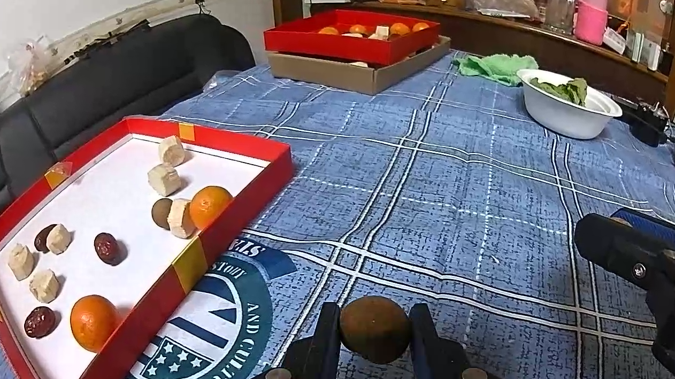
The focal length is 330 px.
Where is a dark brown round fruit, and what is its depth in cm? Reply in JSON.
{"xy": [374, 336], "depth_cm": 10.5}
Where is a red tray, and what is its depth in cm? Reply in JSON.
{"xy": [236, 219], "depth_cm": 21.3}
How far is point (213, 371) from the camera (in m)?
0.145
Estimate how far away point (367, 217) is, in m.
0.233
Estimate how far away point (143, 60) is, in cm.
85.3
